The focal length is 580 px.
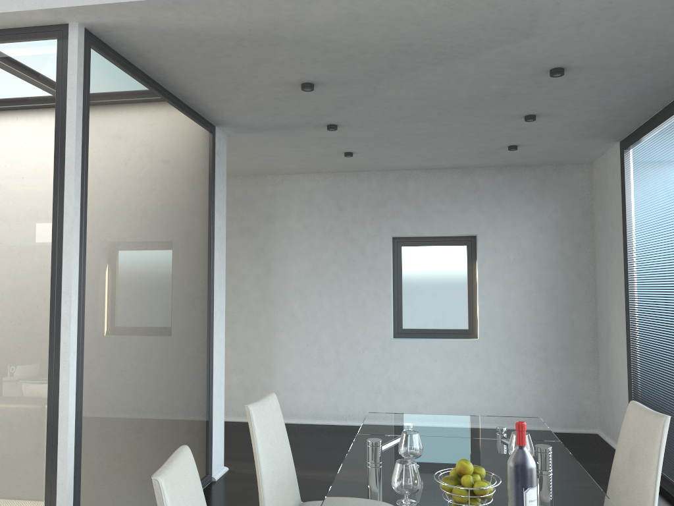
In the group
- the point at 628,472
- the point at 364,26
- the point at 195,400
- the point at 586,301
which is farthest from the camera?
the point at 586,301

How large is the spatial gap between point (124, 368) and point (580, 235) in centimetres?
463

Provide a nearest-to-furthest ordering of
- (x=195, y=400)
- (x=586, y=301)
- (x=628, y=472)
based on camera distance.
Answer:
(x=628, y=472) → (x=195, y=400) → (x=586, y=301)

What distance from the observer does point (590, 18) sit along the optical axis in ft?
9.00

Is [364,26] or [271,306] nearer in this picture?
[364,26]

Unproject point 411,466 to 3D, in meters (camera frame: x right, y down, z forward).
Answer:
(0.24, 0.69, 1.88)

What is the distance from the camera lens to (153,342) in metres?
3.49

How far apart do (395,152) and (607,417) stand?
3.20 metres

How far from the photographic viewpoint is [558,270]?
19.5ft

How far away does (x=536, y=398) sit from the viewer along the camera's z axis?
590cm

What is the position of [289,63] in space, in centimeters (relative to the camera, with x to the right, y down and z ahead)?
(-26, -107, 329)

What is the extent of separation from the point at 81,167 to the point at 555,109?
315 cm

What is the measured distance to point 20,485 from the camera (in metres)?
2.68

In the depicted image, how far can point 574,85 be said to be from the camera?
12.0ft

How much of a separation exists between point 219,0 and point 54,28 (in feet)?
2.84

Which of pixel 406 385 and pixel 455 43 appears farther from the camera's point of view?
pixel 406 385

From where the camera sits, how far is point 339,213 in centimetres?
634

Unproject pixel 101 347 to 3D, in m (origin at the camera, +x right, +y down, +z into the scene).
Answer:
(-1.19, 0.48, 2.94)

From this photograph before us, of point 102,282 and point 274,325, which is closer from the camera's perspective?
point 102,282

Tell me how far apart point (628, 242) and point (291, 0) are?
12.0 feet

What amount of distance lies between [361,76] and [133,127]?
1351 millimetres

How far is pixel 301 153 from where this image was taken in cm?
547

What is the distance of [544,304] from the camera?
594 centimetres
